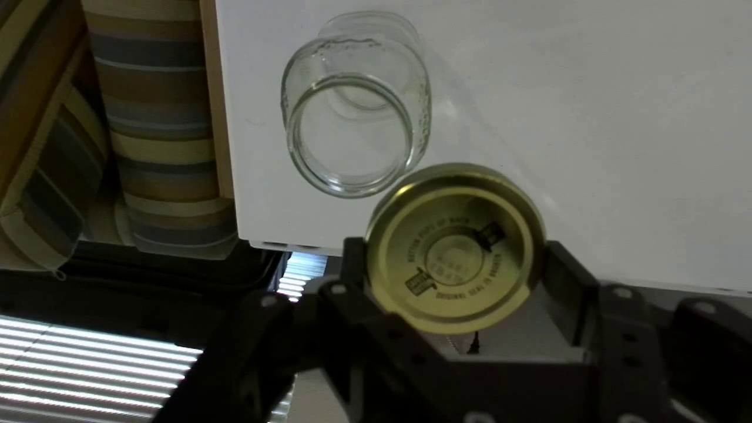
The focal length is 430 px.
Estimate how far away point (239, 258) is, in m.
0.781
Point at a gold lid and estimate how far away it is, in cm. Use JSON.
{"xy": [455, 299], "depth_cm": 15.8}
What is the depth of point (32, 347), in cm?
78.0
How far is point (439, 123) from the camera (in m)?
0.371
